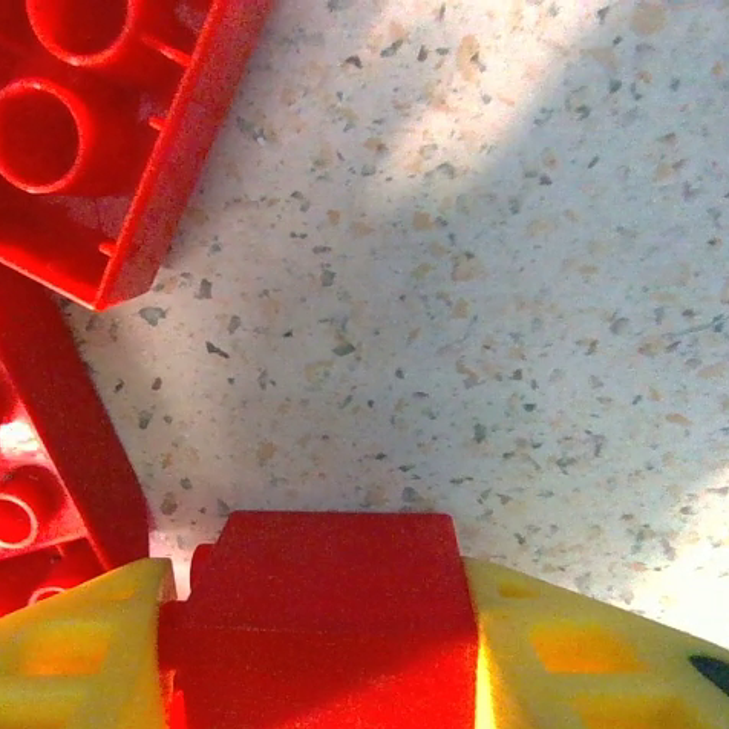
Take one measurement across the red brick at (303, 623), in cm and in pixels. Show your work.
Physical size ≈ 4.1 cm
Edges: (160, 623), (475, 623)
Size in pixels = 475 - 160 = 315 px
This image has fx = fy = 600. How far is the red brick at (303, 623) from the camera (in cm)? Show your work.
Distance = focal length · physical size / size in pixels = 600 · 4.1 / 315 = 7.8 cm
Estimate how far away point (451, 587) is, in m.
0.08
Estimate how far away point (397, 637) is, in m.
0.07
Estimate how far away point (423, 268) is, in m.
0.09
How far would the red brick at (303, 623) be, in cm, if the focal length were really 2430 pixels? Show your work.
Distance = focal length · physical size / size in pixels = 2430 · 4.1 / 315 = 31.6 cm
